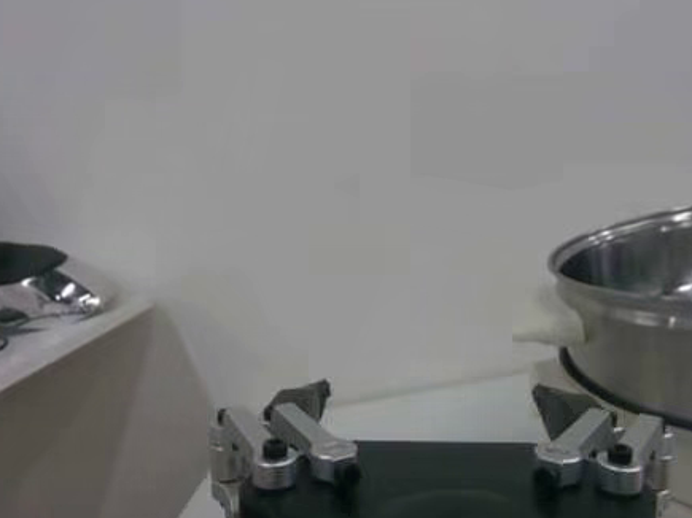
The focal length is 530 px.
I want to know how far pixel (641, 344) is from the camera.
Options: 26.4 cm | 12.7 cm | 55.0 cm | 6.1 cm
26.4 cm
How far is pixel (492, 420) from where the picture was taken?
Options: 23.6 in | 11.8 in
23.6 in
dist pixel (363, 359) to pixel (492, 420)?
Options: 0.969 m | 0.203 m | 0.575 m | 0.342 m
0.203 m
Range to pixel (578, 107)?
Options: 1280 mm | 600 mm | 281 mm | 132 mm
600 mm
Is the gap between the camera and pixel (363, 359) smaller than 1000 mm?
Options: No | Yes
Yes
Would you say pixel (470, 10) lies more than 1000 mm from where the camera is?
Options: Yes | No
No
